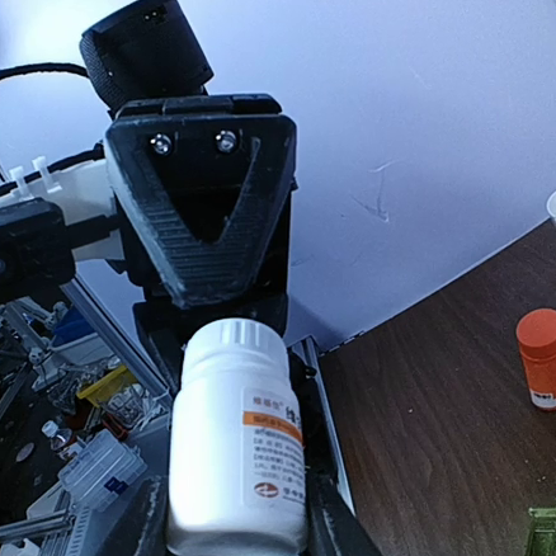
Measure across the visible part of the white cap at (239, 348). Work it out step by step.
Real size ≈ 2.6 cm
Edges: (186, 350), (285, 348)
Apparent size = √((285 - 186)² + (350 - 348)²) = 99 px
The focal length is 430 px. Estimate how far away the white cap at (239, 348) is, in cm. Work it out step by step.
Distance = focal length · real size / apparent size = 430 · 2.6 / 99 = 11.3 cm
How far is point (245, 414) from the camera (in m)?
0.089
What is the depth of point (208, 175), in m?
0.132
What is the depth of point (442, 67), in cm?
57.3
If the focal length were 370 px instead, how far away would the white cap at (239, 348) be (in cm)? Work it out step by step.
Distance = focal length · real size / apparent size = 370 · 2.6 / 99 = 9.7 cm
